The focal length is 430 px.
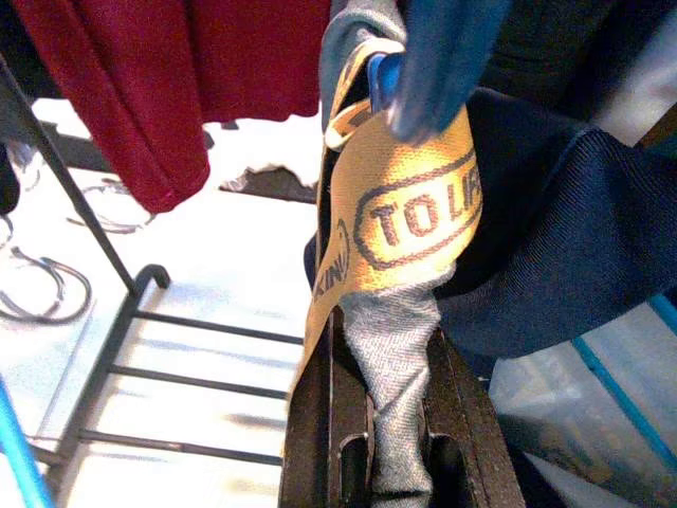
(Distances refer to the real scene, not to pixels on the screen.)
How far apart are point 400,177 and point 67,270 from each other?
1021mm

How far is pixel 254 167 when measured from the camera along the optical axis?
1.063m

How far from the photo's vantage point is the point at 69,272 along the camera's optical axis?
2.970 feet

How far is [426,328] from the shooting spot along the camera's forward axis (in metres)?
0.073

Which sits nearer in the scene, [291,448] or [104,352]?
[291,448]

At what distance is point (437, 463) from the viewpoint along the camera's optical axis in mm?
69

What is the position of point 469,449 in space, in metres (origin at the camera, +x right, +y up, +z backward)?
(0.020, -0.031, -0.066)

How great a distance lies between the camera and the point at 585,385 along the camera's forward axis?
0.263 m

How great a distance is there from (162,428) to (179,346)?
0.505 feet

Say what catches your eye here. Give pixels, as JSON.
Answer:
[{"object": "yellow lettered band", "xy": [407, 228]}]

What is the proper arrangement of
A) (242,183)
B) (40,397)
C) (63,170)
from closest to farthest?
(63,170) → (40,397) → (242,183)

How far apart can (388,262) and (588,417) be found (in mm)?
265

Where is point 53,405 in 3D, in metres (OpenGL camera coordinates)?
(-0.515, -0.284, -0.773)

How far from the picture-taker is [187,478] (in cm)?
75.2

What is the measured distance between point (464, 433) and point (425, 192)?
0.039m

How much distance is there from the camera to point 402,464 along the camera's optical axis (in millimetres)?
67

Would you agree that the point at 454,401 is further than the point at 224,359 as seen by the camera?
No

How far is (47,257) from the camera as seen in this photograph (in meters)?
0.918
